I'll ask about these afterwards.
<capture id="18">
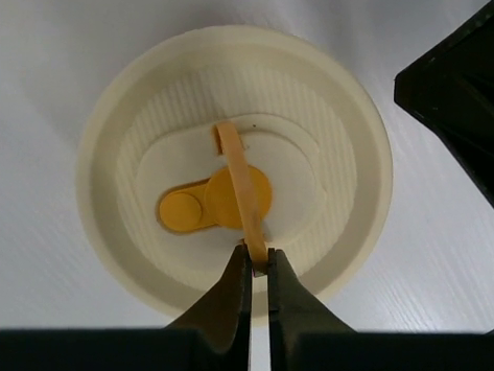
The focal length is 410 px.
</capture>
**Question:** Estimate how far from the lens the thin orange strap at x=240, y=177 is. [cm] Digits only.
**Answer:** 13.2

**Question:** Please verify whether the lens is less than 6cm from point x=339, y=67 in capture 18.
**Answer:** no

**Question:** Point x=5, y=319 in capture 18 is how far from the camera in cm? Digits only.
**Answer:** 22.8

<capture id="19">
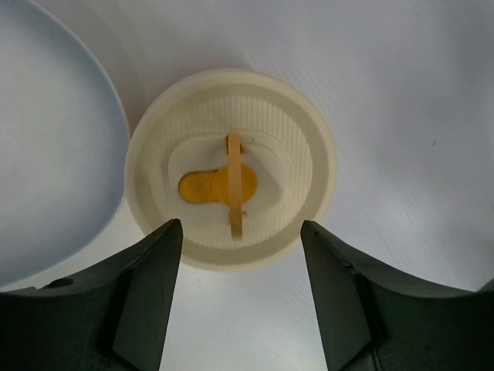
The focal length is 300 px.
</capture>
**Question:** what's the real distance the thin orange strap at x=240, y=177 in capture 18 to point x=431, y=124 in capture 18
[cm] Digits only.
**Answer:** 7.0

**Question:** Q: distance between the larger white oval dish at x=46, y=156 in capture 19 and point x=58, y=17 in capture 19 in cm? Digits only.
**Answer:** 8.4

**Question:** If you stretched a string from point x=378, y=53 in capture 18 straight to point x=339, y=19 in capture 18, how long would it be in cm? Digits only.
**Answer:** 2.6

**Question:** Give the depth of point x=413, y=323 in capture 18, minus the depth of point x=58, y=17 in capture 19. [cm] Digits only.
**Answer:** 7.6

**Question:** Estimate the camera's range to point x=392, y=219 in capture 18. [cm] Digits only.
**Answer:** 22.9

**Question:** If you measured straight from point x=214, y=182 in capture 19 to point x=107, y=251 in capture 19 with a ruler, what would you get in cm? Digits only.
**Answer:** 12.7

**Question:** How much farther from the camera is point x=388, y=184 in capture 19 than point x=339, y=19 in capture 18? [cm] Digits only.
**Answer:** 6.6

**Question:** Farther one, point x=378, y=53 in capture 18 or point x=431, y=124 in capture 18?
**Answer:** point x=378, y=53 in capture 18

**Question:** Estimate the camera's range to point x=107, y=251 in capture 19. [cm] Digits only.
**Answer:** 22.7

